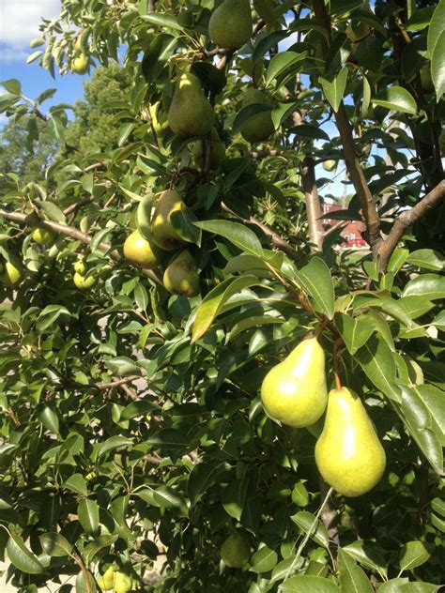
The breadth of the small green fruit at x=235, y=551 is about 5 cm.
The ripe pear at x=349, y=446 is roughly 6 cm across.
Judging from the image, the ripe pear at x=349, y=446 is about 10 cm long.
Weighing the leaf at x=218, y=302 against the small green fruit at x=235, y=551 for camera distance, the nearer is the leaf.
